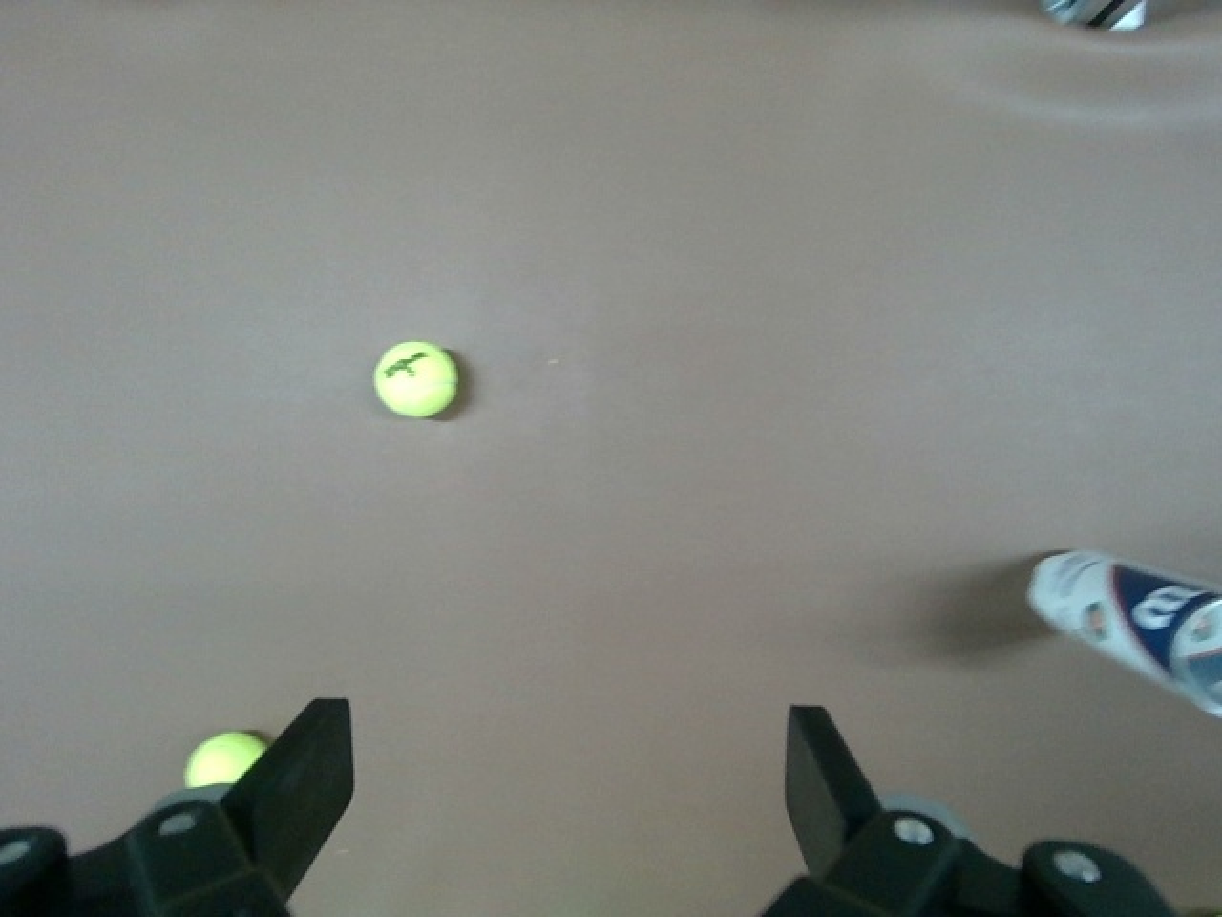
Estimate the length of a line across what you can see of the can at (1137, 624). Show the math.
Physical size ≈ 7.0 cm
Edge pixels: (1118, 660), (1165, 573)
Size in pixels = √((1165 - 1118)² + (660 - 573)²) = 99 px
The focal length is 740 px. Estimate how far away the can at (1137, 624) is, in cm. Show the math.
Depth = focal length × physical size / size in pixels = 740 × 7.0 / 99 = 52.3 cm
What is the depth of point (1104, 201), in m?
0.64
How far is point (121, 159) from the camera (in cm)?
72.5
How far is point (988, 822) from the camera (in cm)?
67.0
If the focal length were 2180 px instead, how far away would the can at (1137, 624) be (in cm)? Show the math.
Depth = focal length × physical size / size in pixels = 2180 × 7.0 / 99 = 154.1 cm
